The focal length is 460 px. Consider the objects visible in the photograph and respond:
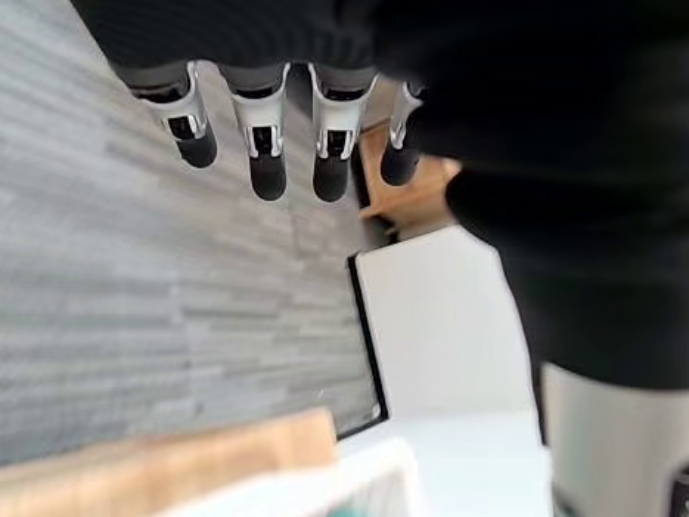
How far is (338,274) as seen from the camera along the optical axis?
1.519 m

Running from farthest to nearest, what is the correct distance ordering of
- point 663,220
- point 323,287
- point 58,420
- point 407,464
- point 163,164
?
1. point 323,287
2. point 163,164
3. point 58,420
4. point 407,464
5. point 663,220

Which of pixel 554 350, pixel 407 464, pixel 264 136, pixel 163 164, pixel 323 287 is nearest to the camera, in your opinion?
pixel 554 350

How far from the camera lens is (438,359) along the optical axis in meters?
1.460

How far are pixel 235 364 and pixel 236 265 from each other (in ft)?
0.710

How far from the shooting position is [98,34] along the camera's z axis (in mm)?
82

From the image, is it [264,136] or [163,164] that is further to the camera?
[163,164]

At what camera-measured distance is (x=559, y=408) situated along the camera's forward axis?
8.3 cm

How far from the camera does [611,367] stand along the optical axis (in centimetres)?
7.1

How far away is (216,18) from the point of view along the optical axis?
74 mm

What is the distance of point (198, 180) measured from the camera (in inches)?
37.61

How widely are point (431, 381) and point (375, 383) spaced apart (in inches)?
7.70

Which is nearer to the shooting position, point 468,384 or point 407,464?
point 407,464

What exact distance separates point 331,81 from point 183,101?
4.3 cm

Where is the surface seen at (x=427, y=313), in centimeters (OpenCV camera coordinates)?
(25.9, 17.5, 149.0)

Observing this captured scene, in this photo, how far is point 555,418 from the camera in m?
0.085

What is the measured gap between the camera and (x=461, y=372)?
4.690ft

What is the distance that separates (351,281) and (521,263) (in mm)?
1546

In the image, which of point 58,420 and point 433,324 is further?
point 433,324

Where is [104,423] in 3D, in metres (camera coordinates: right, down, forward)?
(-0.357, 0.244, 0.667)

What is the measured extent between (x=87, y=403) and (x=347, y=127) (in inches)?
26.29

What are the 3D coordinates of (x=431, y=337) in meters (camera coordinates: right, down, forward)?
(0.269, 0.246, 1.476)
